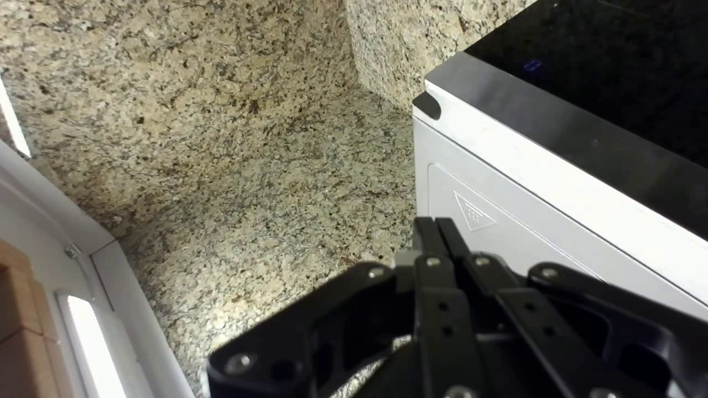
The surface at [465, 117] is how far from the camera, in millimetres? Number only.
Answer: 253
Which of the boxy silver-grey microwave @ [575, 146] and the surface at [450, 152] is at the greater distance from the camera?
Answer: surface at [450, 152]
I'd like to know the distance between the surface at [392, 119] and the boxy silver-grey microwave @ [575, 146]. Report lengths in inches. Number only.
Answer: 24.5
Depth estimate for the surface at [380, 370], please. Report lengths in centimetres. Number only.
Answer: 8.7
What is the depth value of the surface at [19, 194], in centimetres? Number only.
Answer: 57.2
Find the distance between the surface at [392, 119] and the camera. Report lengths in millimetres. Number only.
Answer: 822
